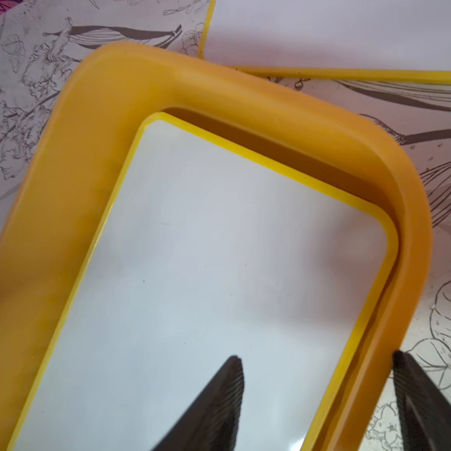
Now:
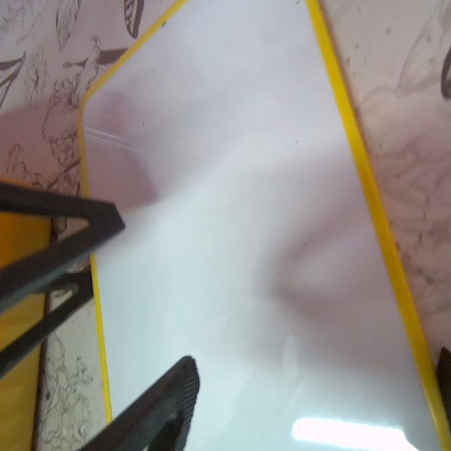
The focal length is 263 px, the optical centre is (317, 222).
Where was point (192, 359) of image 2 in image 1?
on the gripper
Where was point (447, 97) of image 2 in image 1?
out of view
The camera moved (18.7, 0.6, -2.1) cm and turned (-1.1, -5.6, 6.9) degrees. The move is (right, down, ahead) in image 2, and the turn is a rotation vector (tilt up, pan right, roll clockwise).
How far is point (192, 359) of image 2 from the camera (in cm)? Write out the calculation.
Match in image 1: it moves with the camera, so can't triangulate
Depth ≈ 9.3 cm
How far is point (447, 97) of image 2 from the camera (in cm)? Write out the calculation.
Match in image 1: out of view, so can't triangulate
Depth ≈ 10.3 cm
